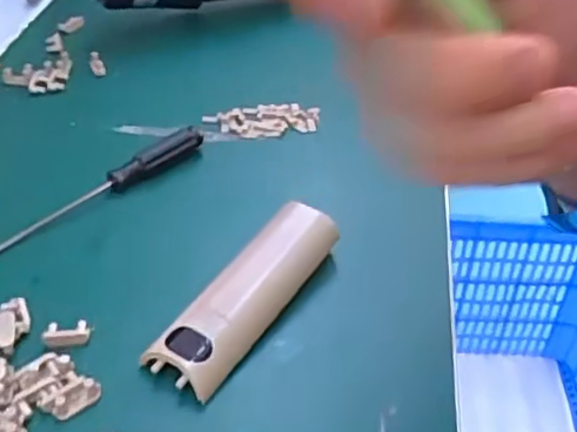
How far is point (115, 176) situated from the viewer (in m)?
0.368

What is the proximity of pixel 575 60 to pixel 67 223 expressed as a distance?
25.2 cm

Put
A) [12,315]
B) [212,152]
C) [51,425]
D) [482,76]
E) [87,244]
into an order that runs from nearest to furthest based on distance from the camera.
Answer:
[482,76]
[51,425]
[12,315]
[87,244]
[212,152]

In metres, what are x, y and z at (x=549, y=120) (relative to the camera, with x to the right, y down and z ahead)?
(0.063, -0.023, 0.165)

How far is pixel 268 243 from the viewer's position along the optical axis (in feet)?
1.033

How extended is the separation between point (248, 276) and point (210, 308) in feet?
0.072

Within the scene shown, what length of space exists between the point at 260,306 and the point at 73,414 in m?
0.085

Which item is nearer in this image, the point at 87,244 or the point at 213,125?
the point at 87,244

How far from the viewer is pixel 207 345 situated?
28.3 cm

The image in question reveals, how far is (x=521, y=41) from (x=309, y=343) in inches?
7.28

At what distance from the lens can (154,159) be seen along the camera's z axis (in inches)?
14.88

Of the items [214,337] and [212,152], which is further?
[212,152]

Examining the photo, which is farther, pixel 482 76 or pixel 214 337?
pixel 214 337

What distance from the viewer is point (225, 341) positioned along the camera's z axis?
285 millimetres

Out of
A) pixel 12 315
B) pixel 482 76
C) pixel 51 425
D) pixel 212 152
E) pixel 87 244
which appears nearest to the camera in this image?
pixel 482 76

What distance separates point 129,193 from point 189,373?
0.132 m

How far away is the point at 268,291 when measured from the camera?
0.985ft

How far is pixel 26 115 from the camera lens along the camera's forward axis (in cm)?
42.7

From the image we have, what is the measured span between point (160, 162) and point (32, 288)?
0.098 m

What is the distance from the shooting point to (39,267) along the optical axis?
32.9 centimetres

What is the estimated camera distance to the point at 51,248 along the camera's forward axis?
0.339 meters

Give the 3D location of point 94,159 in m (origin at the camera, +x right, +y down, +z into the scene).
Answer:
(-0.114, -0.034, 0.410)

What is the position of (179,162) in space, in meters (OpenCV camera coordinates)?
(-0.061, -0.030, 0.388)
